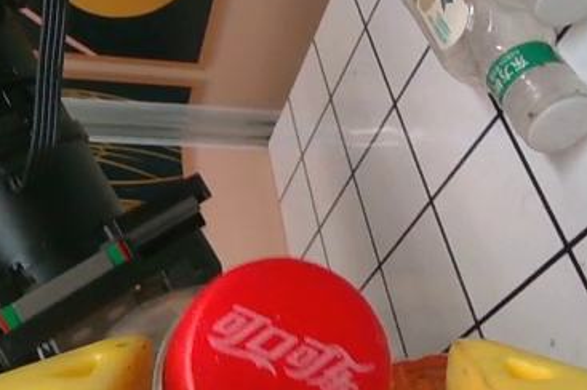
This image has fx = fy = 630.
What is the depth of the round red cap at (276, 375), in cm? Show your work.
Physical span ≈ 2.8 cm
Opposite edges: (163, 375), (389, 375)
Span in pixels = 389 - 163 = 226 px
Depth = focal length · physical span / span in pixels = 630 · 2.8 / 226 = 7.8 cm
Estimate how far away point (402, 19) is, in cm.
53.9
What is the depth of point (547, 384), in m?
0.075
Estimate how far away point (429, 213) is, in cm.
48.3
